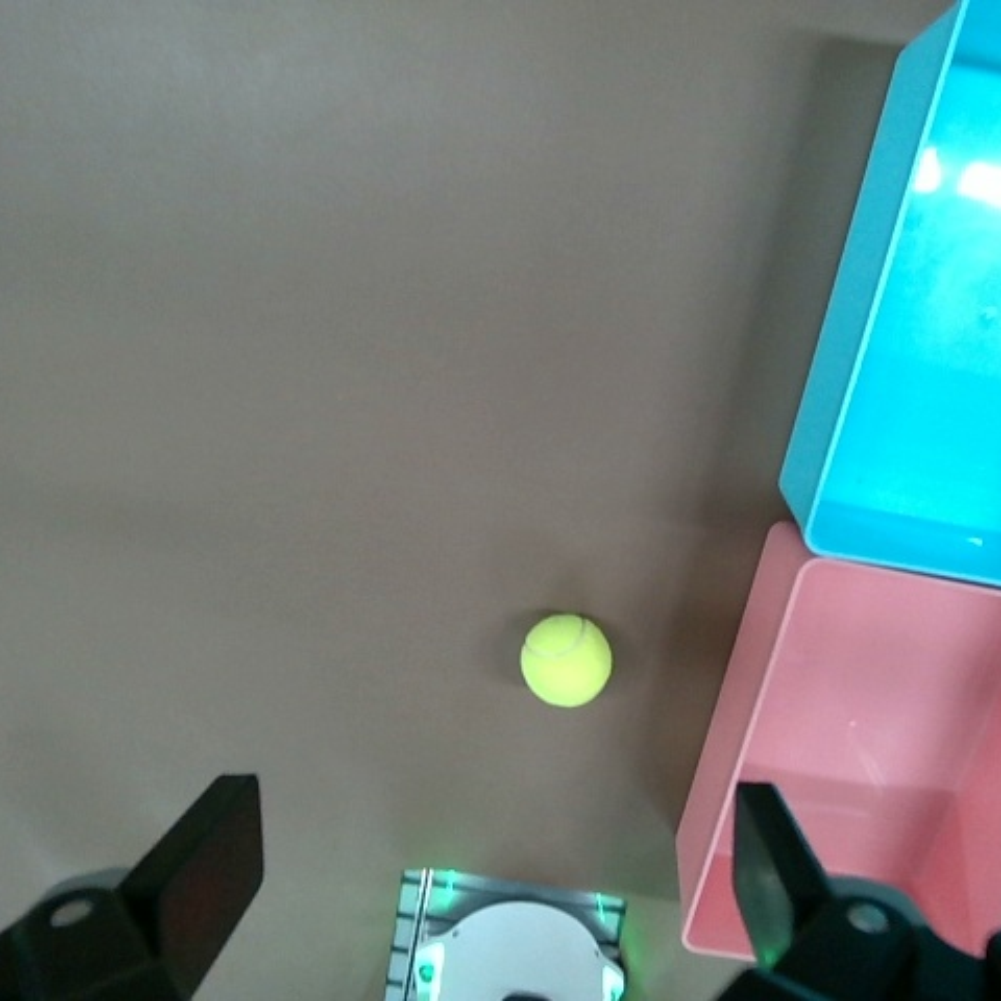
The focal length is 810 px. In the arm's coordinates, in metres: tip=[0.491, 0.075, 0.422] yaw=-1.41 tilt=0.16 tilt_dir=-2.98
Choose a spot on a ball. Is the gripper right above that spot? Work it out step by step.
Ball: pixel (564, 655)
Going straight down, the gripper lands at: (536, 423)
Offset right in the picture ≈ 0.018 m
Offset up in the picture ≈ -0.157 m
Picture right, in the arm's axes = (cos(yaw), sin(yaw)) = (cos(-1.41), sin(-1.41)) = (0.160, -0.987)
Picture up, in the arm's axes = (-sin(yaw), cos(yaw)) = (0.987, 0.160)
Move = offset right × picture right + offset up × picture up = 0.018 × (0.160, -0.987) + (-0.157) × (0.987, 0.160) = (-0.152, -0.043) m
Goal = tip + move = (0.491, 0.075) + (-0.152, -0.043) = (0.339, 0.032) m
Distance to move = √((-0.152)² + (-0.043)²) = 0.158 m
Lined up (within 0.02 m)? 0.158 ≥ 0.02, so no
